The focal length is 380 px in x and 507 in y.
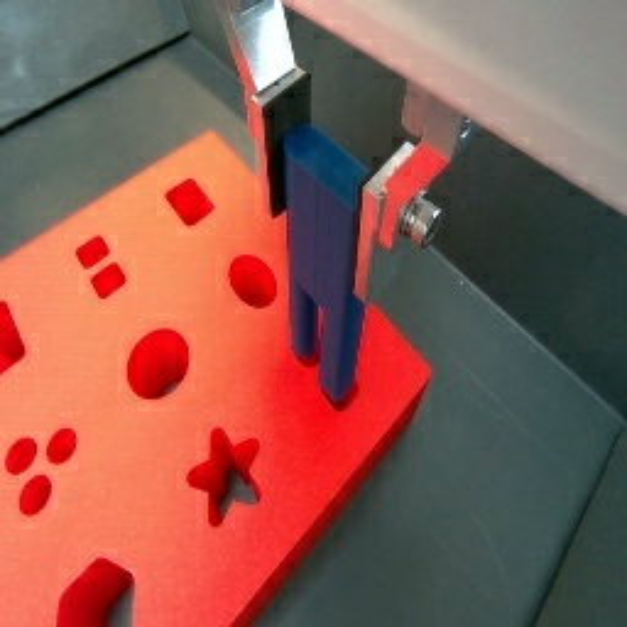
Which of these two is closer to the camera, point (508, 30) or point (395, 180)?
point (508, 30)

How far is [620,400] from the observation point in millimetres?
258

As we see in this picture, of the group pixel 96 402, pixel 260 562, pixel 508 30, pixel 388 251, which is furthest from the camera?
pixel 96 402

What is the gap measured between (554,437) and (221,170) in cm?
27.6

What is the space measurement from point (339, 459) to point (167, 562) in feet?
0.290

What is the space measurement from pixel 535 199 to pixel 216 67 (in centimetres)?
35.9

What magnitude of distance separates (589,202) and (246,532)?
243 mm

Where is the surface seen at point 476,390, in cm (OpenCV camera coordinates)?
(12.0, 4.1, 26.9)

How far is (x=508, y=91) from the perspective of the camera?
0.212ft

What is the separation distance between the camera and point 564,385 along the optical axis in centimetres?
27.1

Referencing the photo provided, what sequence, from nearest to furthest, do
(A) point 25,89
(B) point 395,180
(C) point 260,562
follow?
(B) point 395,180 → (C) point 260,562 → (A) point 25,89

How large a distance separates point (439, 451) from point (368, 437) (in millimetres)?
74

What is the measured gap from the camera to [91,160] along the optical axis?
0.369 m

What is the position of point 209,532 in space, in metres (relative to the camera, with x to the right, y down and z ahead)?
(-0.046, 0.078, 0.180)

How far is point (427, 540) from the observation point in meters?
0.225

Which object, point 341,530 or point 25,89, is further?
point 25,89

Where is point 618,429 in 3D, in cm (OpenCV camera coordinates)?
(21.2, 6.0, 25.8)

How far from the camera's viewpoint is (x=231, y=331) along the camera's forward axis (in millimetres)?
228

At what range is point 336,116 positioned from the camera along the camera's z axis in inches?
13.74

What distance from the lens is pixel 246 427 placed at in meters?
0.202

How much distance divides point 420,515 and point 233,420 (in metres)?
0.122

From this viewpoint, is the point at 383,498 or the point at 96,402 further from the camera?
the point at 383,498

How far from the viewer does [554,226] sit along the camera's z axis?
0.249 m
